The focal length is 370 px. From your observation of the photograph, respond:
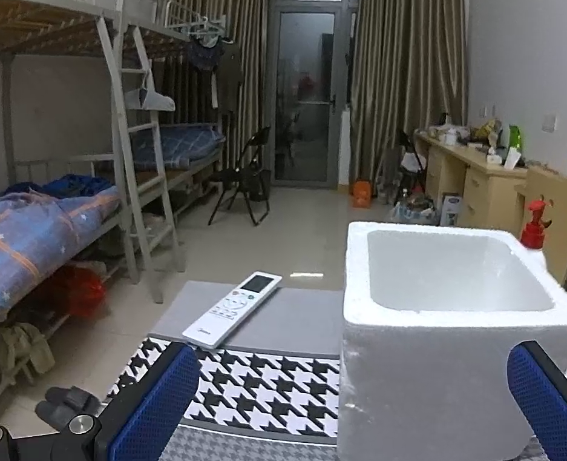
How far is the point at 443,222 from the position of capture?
95.20 inches

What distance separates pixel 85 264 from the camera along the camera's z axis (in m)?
1.90

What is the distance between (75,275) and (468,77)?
11.881 feet

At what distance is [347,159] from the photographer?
3.74 m

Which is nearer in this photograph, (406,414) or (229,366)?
(406,414)

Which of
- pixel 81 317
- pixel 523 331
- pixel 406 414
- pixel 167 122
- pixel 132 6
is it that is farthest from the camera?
pixel 167 122

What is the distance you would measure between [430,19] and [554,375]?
12.686 ft

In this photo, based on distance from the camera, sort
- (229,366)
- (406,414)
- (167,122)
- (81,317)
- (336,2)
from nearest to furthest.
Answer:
(406,414), (229,366), (81,317), (336,2), (167,122)

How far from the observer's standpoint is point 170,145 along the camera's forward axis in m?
3.13

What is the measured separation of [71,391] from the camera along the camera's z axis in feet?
3.73

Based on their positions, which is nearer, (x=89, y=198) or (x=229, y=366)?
(x=229, y=366)

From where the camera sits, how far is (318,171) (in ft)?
12.77

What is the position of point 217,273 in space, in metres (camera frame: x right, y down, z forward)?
(-0.391, 0.249, 2.166)

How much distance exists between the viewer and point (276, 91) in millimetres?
3669

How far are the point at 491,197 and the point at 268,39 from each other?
9.217ft

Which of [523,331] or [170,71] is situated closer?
[523,331]

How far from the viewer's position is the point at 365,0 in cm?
306.1

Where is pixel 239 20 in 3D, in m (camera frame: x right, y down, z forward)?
(-0.517, -2.059, 3.273)

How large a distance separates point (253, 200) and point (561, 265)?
2.80 metres

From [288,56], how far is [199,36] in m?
1.24

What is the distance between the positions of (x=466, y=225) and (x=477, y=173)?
321mm

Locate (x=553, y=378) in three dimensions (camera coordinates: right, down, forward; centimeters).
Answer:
(6.6, 3.8, 7.0)

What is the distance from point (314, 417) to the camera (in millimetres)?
320
